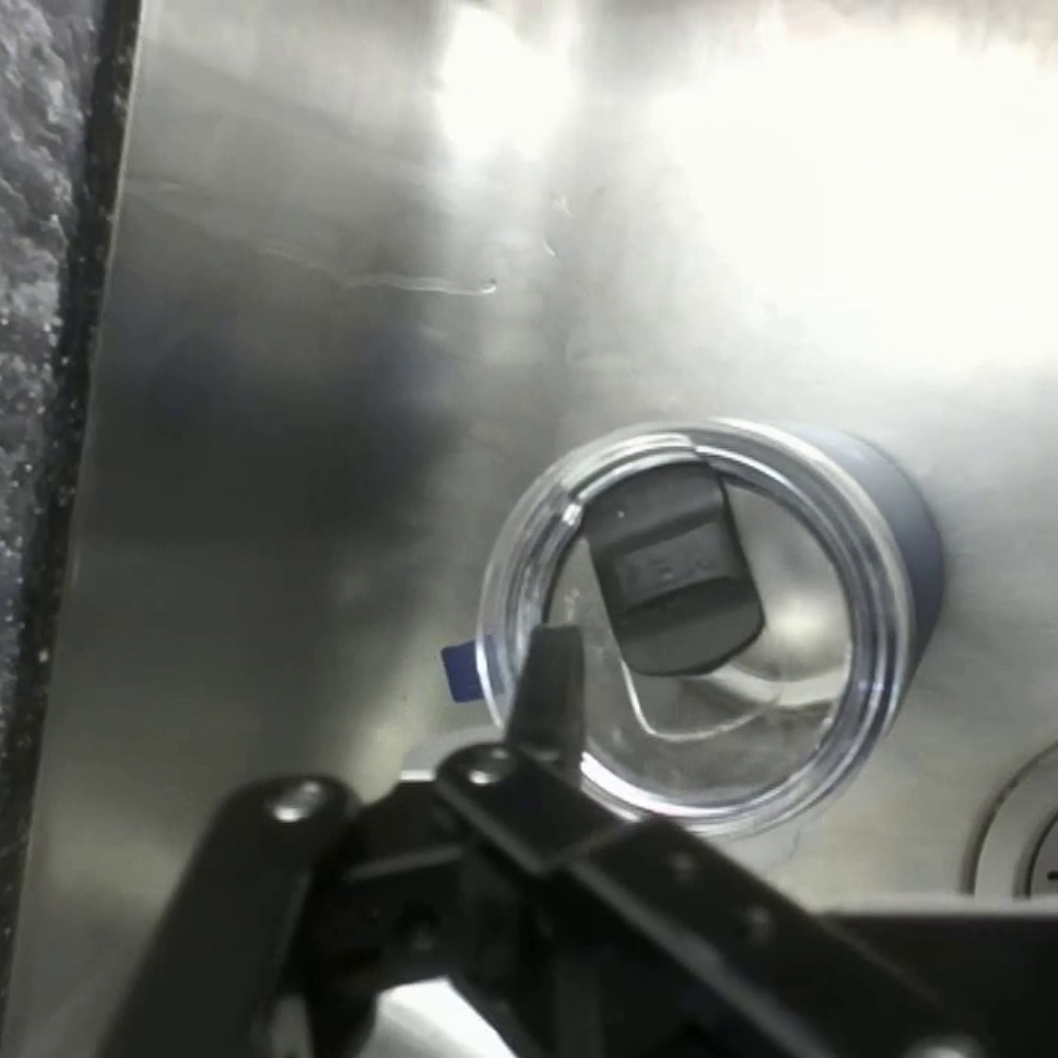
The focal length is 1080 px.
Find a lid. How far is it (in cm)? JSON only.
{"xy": [692, 545], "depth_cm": 23.2}
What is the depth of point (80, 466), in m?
0.246
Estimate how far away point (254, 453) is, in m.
0.308
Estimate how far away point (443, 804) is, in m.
0.111
